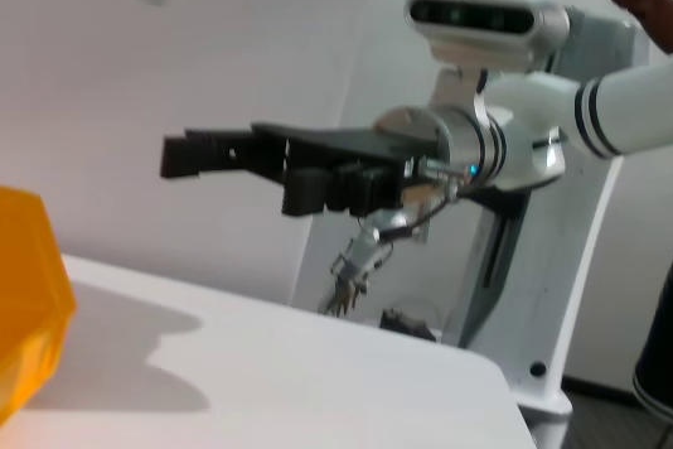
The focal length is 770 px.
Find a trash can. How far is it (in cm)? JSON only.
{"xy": [25, 310], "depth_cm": 42.4}
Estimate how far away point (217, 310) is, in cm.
66.3
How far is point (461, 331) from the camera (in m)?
2.078
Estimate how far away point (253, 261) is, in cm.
75.6
